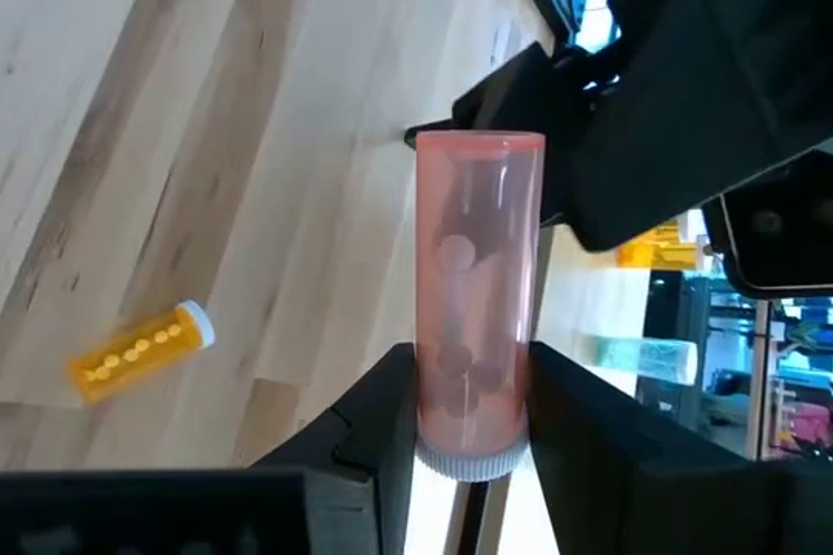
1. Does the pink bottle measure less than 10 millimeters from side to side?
no
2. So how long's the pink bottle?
66 millimeters
